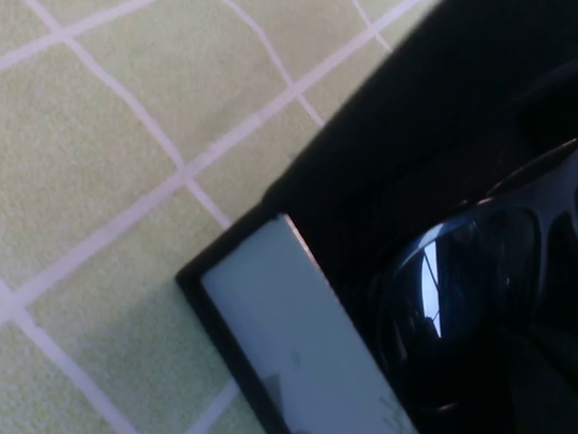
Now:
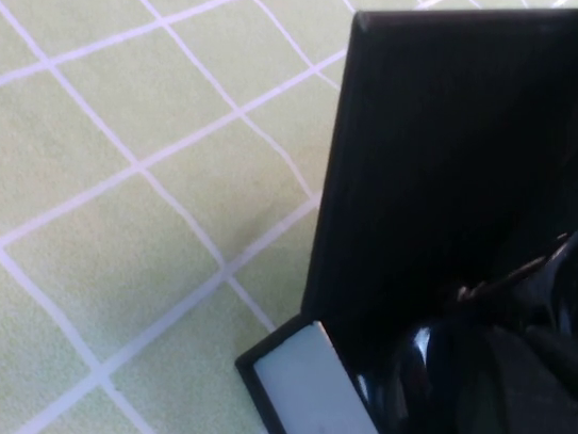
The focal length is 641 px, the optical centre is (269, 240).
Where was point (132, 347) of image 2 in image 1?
[58, 269]
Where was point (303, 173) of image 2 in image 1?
[281, 54]
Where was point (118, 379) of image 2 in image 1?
[39, 311]
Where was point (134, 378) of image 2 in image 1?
[62, 309]
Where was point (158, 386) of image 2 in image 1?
[95, 320]
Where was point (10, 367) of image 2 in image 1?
out of view
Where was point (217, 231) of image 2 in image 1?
[172, 122]
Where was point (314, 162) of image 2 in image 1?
[295, 42]
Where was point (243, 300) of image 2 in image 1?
[208, 209]
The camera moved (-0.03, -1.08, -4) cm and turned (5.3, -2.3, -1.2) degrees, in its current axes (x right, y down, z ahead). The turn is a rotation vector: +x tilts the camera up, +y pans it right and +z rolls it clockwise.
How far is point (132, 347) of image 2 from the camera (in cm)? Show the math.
In image 1: (58, 269)
Lens distortion: small
Corrected for the turn = (58, 269) rotated by (-5.3, 2.3, 1.2) degrees = (83, 324)
Disparity in x = 83 - 132 = -49 px
Pixels from centre = 83 - 269 = -186 px
Depth = (focal length · move right - pixels from centre · move ahead) / disparity = (641 · (-0.03) - (-186) · (-4)) / (-49) = (-19.23 - 744) / (-49) = -763.23 / (-49) = 15.6 cm
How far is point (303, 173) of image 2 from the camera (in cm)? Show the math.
In image 1: (281, 54)
Lens distortion: small
Corrected for the turn = (281, 54) rotated by (-5.3, 2.3, 1.2) degrees = (309, 117)
Disparity in y = 117 - 173 = -56 px
Pixels from centre = 117 - 240 = -123 px
Depth = (focal length · move down - pixels from centre · move ahead) / disparity = (641 · (-1.08) - (-123) · (-4)) / (-56) = (-692.28 - 492) / (-56) = -1184.28 / (-56) = 21.1 cm
